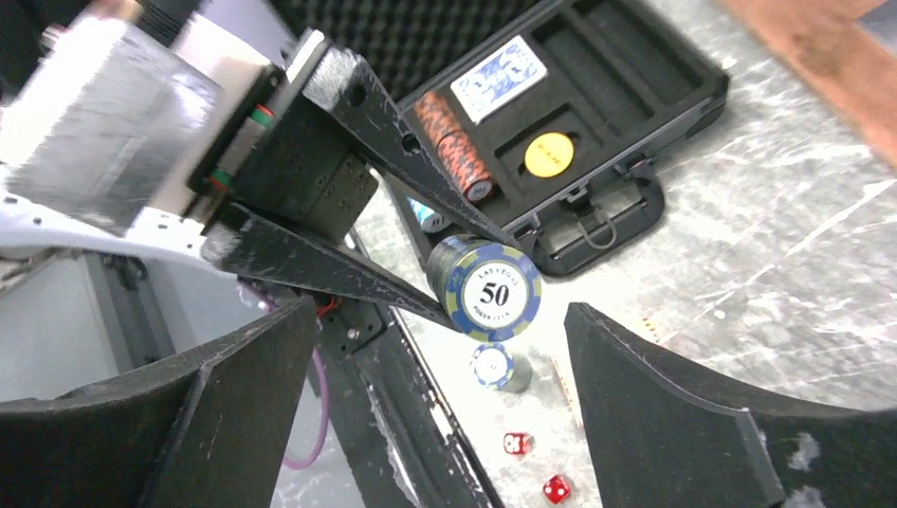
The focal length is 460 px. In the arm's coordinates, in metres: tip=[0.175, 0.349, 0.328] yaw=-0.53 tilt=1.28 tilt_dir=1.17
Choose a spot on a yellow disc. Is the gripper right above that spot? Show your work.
Yellow disc: at (548, 156)
Where the gripper would land: (484, 334)
Offset right in the image ≈ -0.012 m (as if seen from straight overhead; perspective puts the point's pixel right of the landing spot)
Offset up in the image ≈ 0.224 m
Image right, in the arm's axes = (cos(yaw), sin(yaw)) = (cos(-0.53), sin(-0.53)) = (0.863, -0.506)
Image up, in the arm's axes = (-sin(yaw), cos(yaw)) = (0.506, 0.863)
Move = offset right × image right + offset up × image up = -0.012 × (0.863, -0.506) + 0.224 × (0.506, 0.863) = (0.103, 0.199) m
Goal = tip + move = (0.175, 0.349) + (0.103, 0.199) = (0.278, 0.548) m
Distance to move = √(0.103² + 0.199²) = 0.224 m
Lined up (within 0.02 m)? 0.224 ≥ 0.02, so no
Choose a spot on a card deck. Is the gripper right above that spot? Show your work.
Card deck: at (497, 64)
Where the gripper would land: (484, 334)
Offset right in the image ≈ -0.054 m (as if seen from straight overhead; perspective puts the point's pixel right of the landing spot)
Offset up in the image ≈ 0.339 m
Image right, in the arm's axes = (cos(yaw), sin(yaw)) = (cos(-0.53), sin(-0.53)) = (0.863, -0.506)
Image up, in the arm's axes = (-sin(yaw), cos(yaw)) = (0.506, 0.863)
Move = offset right × image right + offset up × image up = -0.054 × (0.863, -0.506) + 0.339 × (0.506, 0.863) = (0.125, 0.320) m
Goal = tip + move = (0.175, 0.349) + (0.125, 0.320) = (0.300, 0.669) m
Distance to move = √(0.125² + 0.320²) = 0.344 m
Lined up (within 0.02 m)? 0.344 ≥ 0.02, so no
